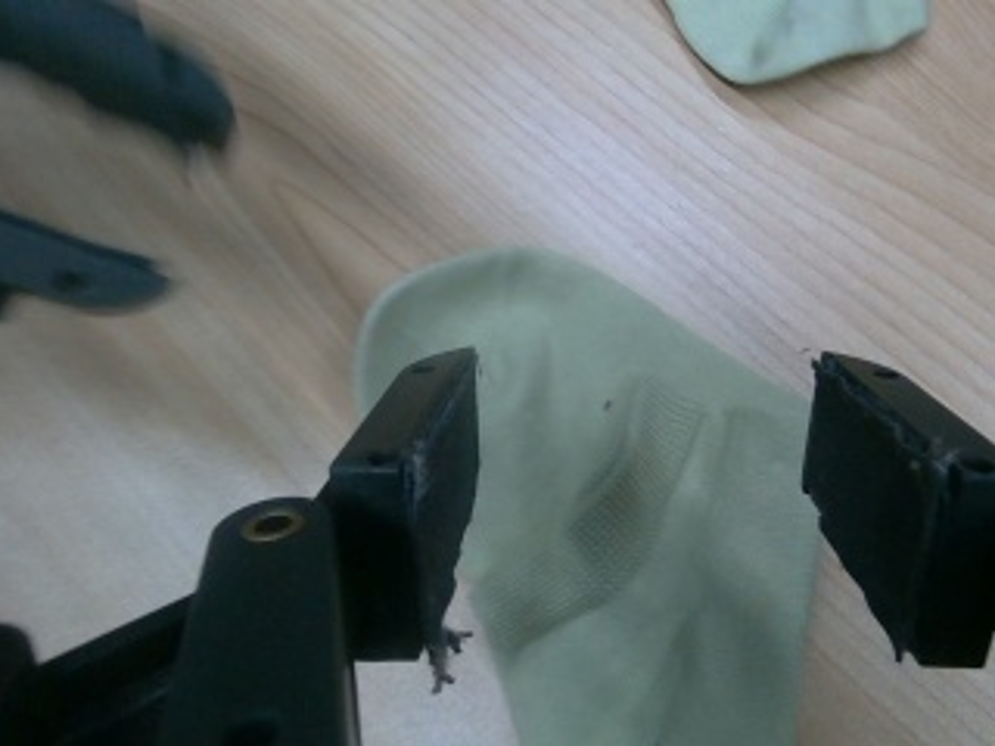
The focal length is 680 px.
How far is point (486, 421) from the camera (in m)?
0.162
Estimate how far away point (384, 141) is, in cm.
18.5
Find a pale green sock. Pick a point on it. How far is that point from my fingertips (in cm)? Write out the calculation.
Where the fingertips would meet: at (630, 412), depth ~ 11.2 cm
Pale green sock: at (760, 38), depth ~ 18.9 cm
Forward = object depth - fingertip depth = 18.9 - 11.2 = 7.7 cm
Right of the fingertips ~ 4.3 cm
Down from the fingertips ~ -10.0 cm
Total distance = sqrt(forward**2 + right**2 + down**2) = sqrt(7.7**2 + 4.3**2 + (-10.0)**2) = 13.3 cm
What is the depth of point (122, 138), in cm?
18.6
